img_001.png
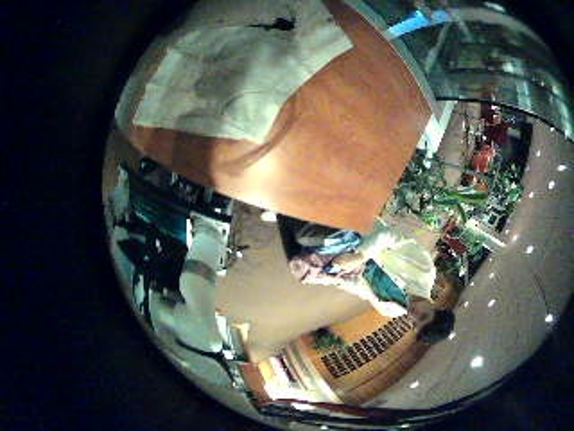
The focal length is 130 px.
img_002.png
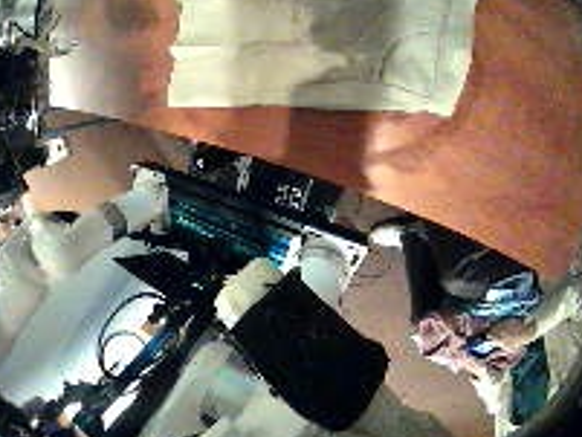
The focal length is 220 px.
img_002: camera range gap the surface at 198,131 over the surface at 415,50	0.137 m.
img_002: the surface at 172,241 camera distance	0.554 m.
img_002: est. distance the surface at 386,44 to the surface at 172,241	0.629 m.
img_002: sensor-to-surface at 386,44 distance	0.194 m.
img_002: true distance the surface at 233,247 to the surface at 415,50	0.491 m.
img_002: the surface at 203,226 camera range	0.499 m.
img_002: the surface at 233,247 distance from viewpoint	0.503 m.
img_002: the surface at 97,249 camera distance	0.331 m.
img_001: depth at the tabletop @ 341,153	0.348 m.
